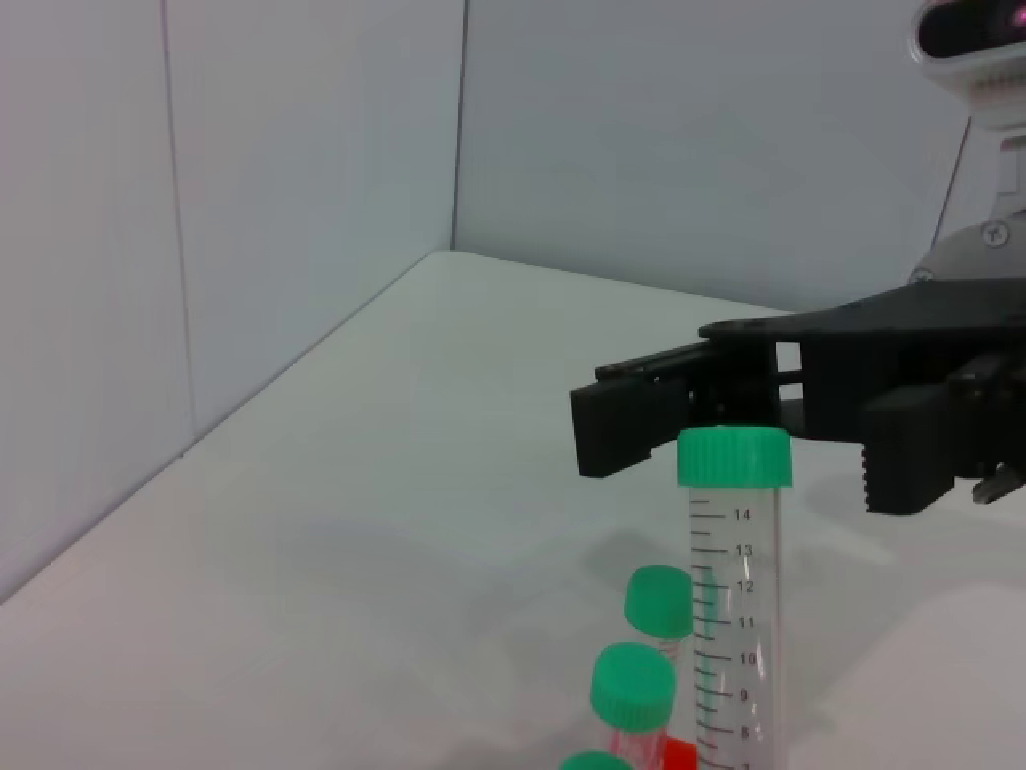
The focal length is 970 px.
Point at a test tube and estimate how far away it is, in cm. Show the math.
Position in the image: (632, 680)
Edge pixels: (590, 699), (670, 711)
Size in the image = √((670 − 590)² + (711 − 699)²) = 81 px
Physical size ≈ 1.9 cm
Distance from the camera = focal length × physical size ÷ size in the image = 970 × 1.9 ÷ 81 = 22.8 cm
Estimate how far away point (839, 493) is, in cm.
54.5
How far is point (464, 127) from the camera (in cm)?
77.9
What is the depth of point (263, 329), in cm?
56.4
